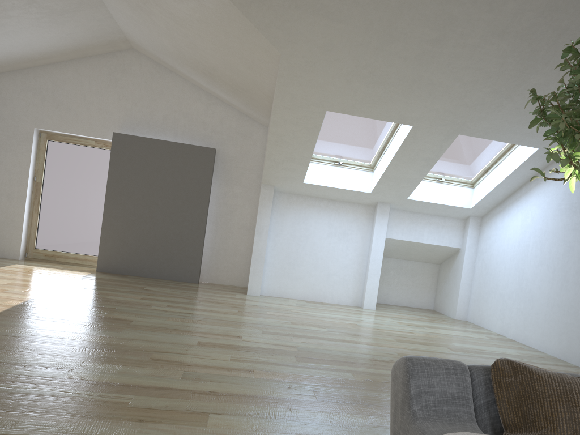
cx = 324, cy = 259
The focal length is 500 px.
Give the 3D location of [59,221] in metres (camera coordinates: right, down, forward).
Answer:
(-4.46, -0.63, 8.44)

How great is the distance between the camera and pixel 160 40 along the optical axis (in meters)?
6.92

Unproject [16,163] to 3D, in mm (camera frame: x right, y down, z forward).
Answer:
(-4961, -1534, 8095)

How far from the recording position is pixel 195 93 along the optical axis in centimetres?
844

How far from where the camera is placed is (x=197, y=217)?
8.25 m

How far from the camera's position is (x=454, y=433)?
1.26 metres

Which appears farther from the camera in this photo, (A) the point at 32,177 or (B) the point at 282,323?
(A) the point at 32,177

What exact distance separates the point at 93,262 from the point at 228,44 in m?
4.79

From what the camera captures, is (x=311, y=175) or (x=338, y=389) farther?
(x=311, y=175)

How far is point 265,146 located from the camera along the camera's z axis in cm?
866

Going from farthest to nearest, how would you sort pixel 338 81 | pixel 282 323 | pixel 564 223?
pixel 564 223 → pixel 282 323 → pixel 338 81

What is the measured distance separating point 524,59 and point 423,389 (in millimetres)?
4400

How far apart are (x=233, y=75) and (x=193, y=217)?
256 cm

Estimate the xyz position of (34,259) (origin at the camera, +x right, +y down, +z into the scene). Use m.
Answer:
(-4.85, 0.00, 8.41)

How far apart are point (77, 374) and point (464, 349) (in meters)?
4.02

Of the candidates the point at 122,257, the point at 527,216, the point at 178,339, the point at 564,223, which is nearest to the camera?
the point at 178,339

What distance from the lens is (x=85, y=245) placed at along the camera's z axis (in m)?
8.52

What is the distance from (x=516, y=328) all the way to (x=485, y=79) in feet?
11.2

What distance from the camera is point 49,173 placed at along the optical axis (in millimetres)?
8370

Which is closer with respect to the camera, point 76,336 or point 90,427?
point 90,427

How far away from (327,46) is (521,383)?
4.21m

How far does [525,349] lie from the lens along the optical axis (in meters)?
6.19

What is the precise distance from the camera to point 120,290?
253 inches
